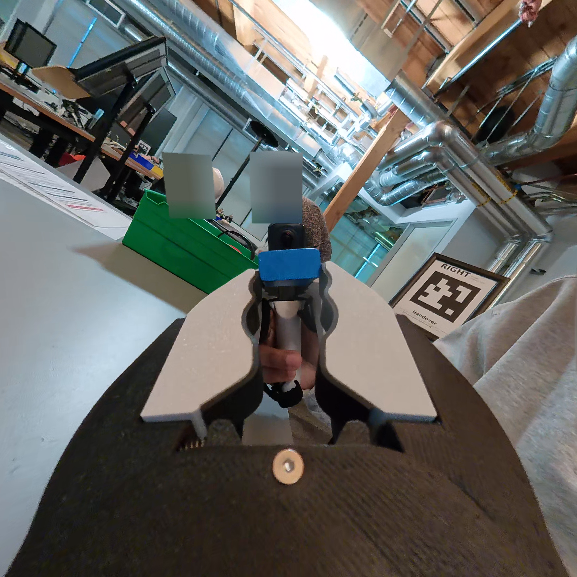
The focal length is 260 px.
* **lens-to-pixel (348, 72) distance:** 8.0 feet.
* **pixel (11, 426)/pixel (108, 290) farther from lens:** Pixel (108, 290).
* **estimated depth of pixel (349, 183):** 9.6 feet.
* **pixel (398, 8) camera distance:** 8.3 feet.
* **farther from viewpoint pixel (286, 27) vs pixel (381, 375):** Pixel (286, 27).
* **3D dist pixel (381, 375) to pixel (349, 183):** 10.4 feet.
